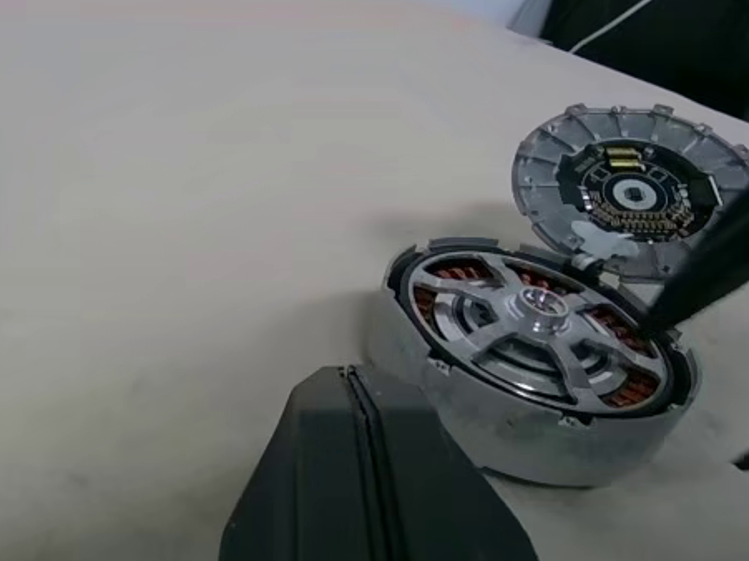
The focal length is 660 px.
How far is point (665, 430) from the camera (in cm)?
16.6
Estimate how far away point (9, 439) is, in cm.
14.8
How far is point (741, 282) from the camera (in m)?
0.150
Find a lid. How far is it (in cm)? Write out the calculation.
Pixel: (621, 188)
Edge pixels: (559, 251), (678, 118)
Size in the image = sqrt((678 - 559)**2 + (251 - 118)**2) = 178 px
Actual size ~ 5.7 cm
Distance = focal length * actual size / size in the image = 660 * 5.7 / 178 = 21.1 cm
